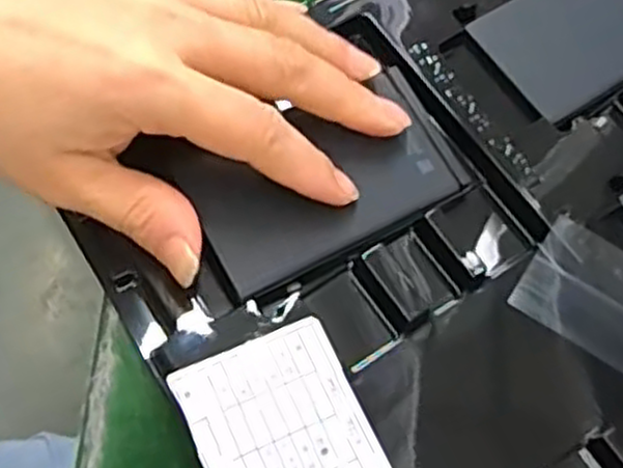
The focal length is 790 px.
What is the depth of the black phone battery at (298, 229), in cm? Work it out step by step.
Edge pixels: (201, 226), (431, 118)
Actual size ≈ 8.7 cm
Size in the image = √((431 − 201)² + (226 − 118)²) = 254 px
Distance = focal length × actual size / size in the image = 790 × 8.7 / 254 = 27.1 cm
